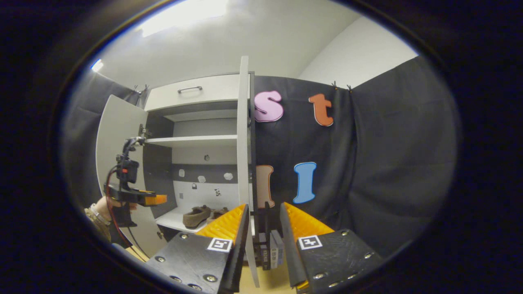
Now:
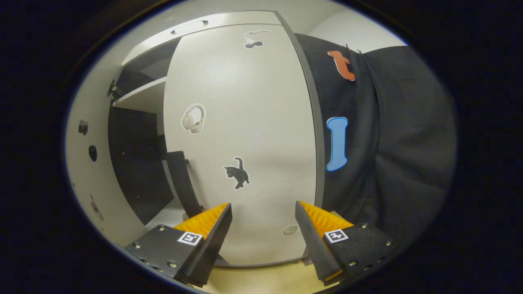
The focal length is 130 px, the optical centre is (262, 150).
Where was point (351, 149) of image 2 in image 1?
[319, 187]
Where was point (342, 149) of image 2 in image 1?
[309, 187]
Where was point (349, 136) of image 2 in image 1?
[318, 176]
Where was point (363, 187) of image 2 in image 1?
[335, 219]
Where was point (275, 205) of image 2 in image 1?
hidden
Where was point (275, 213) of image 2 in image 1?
hidden
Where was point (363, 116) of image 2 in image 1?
[335, 158]
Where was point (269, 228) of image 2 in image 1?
hidden
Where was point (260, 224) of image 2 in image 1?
hidden
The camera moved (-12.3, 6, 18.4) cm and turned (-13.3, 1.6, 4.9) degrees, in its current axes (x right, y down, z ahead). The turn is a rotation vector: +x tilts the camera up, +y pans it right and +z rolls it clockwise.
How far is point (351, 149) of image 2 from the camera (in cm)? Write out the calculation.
In image 1: (319, 187)
Lens distortion: too large to triangulate
Depth ≈ 56.0 cm
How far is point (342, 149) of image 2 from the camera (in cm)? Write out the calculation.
In image 1: (309, 187)
Lens distortion: too large to triangulate
Depth ≈ 55.1 cm
